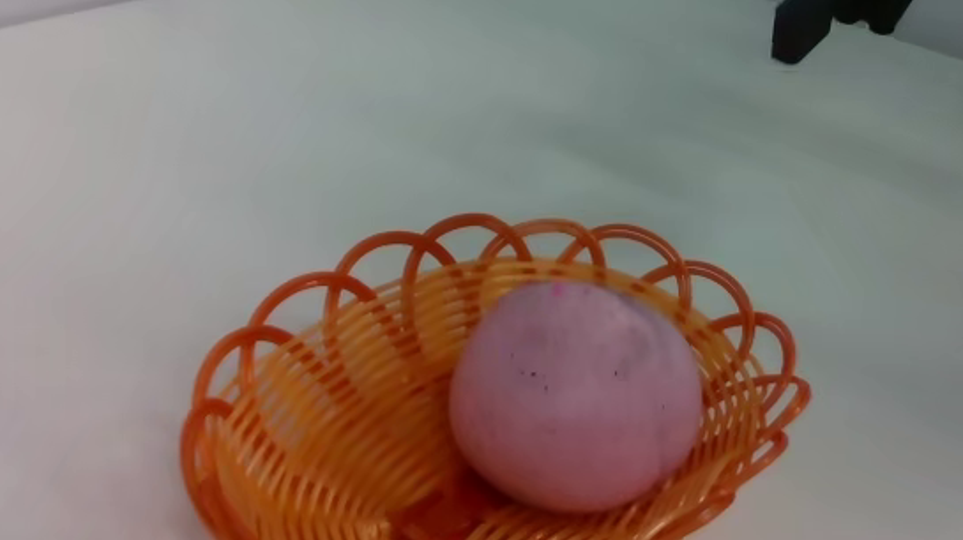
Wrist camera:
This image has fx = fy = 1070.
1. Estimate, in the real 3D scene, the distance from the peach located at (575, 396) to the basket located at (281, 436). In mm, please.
About 68 millimeters
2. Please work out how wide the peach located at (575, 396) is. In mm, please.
About 62 millimeters
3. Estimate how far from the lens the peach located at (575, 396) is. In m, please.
About 0.247 meters
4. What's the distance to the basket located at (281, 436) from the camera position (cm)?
About 25.0 centimeters
